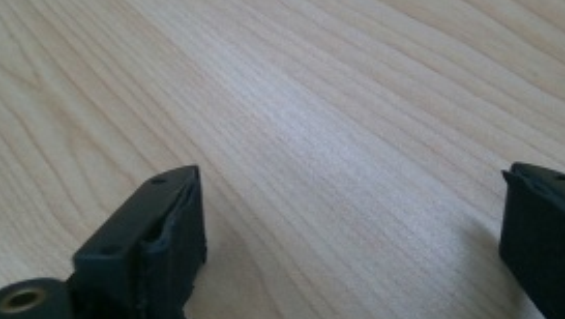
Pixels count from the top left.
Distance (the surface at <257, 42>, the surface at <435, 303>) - 4 in
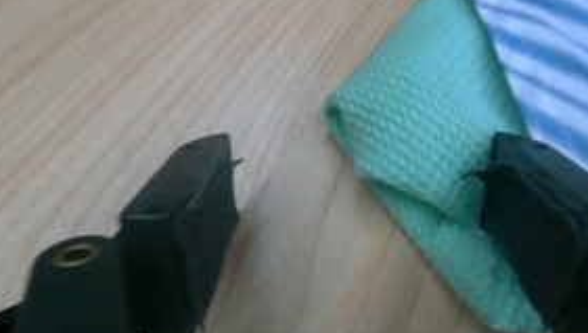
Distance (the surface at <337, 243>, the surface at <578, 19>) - 3 in
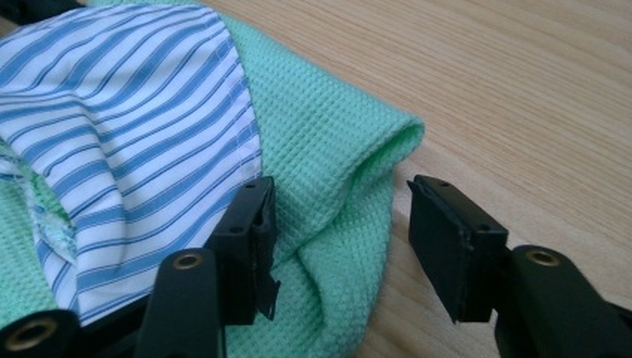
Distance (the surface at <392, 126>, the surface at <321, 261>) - 2 in
